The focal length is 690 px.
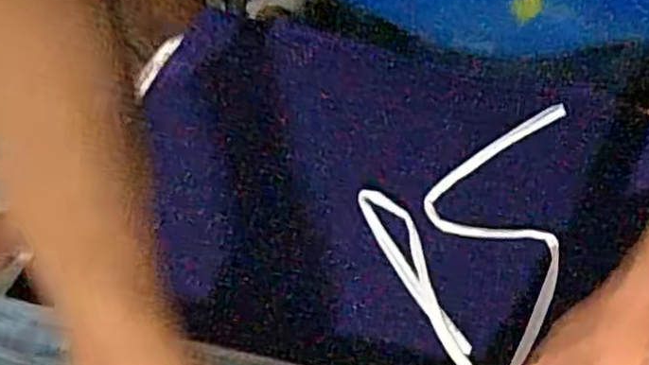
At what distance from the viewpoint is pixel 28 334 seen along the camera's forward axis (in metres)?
0.545

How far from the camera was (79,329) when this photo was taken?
34.5 cm

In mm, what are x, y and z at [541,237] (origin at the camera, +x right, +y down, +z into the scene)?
(177, 45, 538)

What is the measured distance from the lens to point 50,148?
1.166 feet

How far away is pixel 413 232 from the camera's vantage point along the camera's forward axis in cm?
55.9

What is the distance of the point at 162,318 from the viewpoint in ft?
1.120

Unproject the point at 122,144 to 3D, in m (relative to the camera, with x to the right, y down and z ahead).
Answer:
(-0.092, -0.016, 0.367)

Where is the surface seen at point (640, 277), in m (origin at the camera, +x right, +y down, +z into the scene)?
(0.186, 0.055, 0.377)

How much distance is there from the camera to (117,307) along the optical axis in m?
0.337

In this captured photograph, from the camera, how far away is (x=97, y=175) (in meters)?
0.355

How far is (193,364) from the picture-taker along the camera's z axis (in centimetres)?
33.9

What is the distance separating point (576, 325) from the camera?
0.400m

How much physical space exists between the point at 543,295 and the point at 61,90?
0.343m
